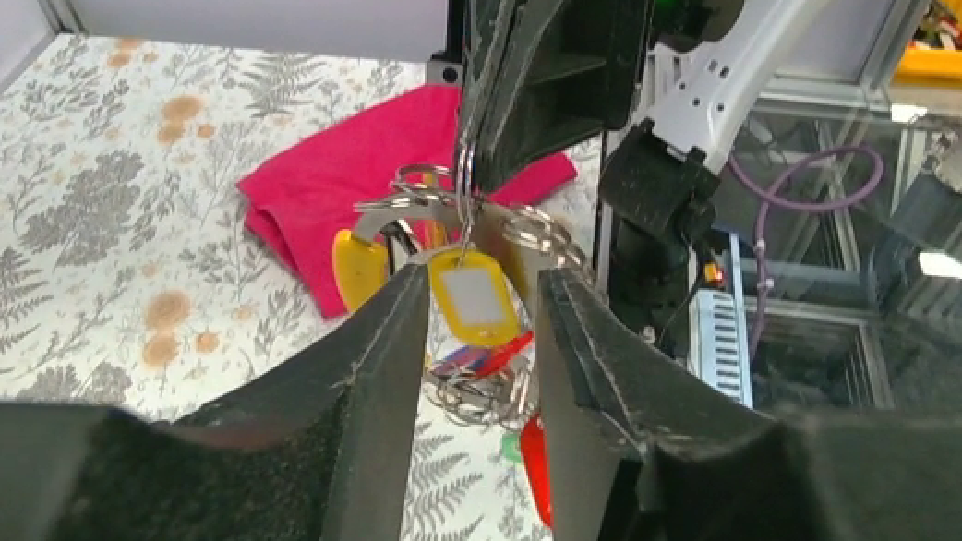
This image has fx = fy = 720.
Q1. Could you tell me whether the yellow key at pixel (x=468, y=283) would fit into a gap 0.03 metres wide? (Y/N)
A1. Y

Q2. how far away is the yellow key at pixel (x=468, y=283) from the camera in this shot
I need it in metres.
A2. 0.193 metres

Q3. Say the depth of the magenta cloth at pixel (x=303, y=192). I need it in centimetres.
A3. 68.2 centimetres

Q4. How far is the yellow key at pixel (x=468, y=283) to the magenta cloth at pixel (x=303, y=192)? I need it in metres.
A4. 0.519 metres

